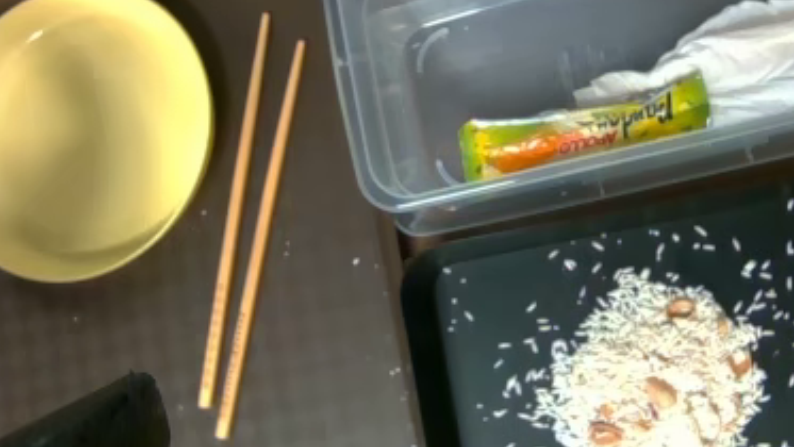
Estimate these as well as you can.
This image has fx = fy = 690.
What is the forward (approach-axis) distance from the jaw tips to the green-and-orange wrapper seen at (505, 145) (cm)?

27.5 cm.

With 10 cm more along my pointing direction, would I still be short of the white napkin seen at (788, 52)? Yes or no?

Yes.

Does the white napkin seen at (788, 52) lie on the left-hand or right-hand side of the gripper?

Right.

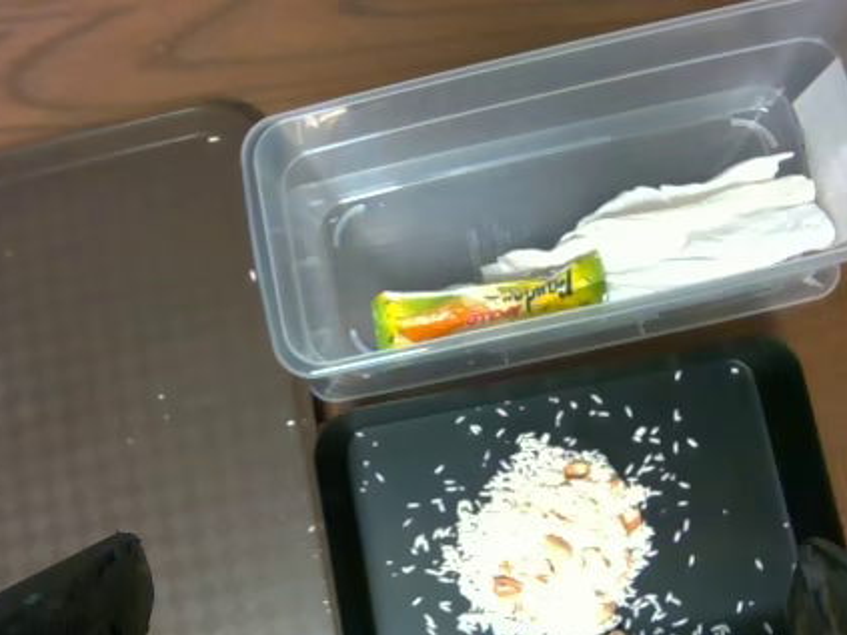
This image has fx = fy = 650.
What is the forward (approach-axis) distance from the jaw tips to the black tray seen at (753, 467) (cm)?

24.4 cm.

With 17 cm more along my pointing direction, would I still be short of the white napkin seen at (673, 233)? Yes or no?

Yes.

Does the snack wrapper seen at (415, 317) lie on the left-hand or right-hand side of the gripper?

Left.

